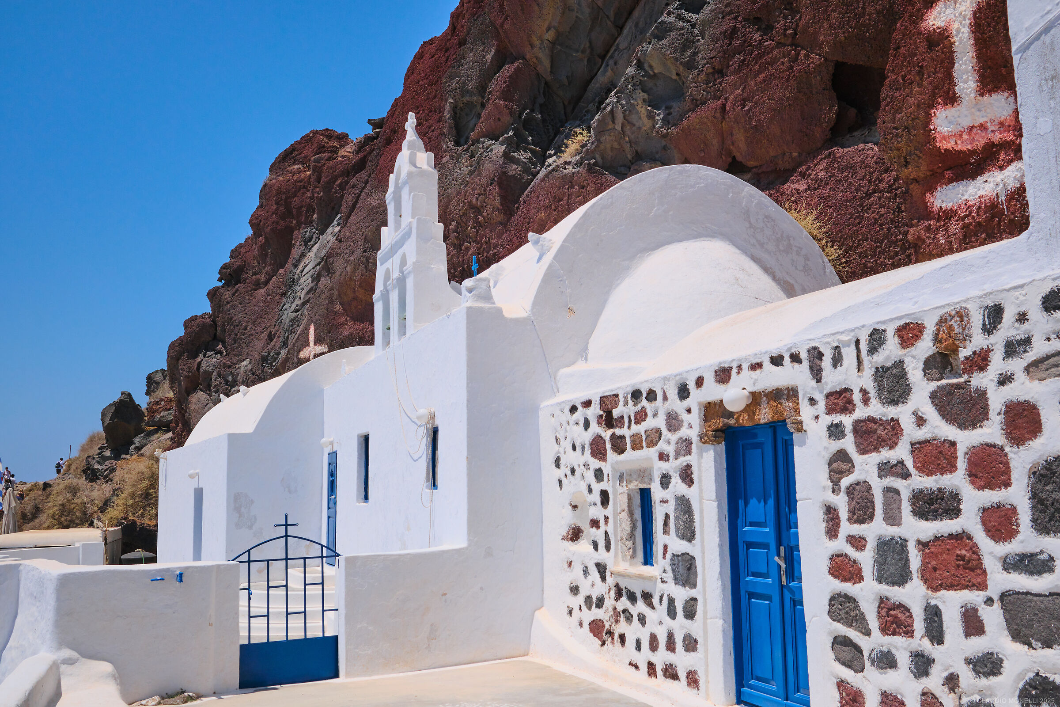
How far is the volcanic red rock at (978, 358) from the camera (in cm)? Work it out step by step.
Endpoints: (960, 363), (992, 349)
Actual span ≈ 17.5 cm
Span in the image = √((992 - 960)² + (363 - 349)²) = 35 px
Focal length ≈ 1030 px
Distance = focal length · actual span / span in the image = 1030 · 17.5 / 35 = 515.0 cm
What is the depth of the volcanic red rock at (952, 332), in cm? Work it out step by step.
Endpoints: (955, 308), (955, 352)
Actual span ≈ 22.7 cm
Span in the image = 352 - 308 = 44 px
Distance = focal length · actual span / span in the image = 1030 · 22.7 / 44 = 531.4 cm
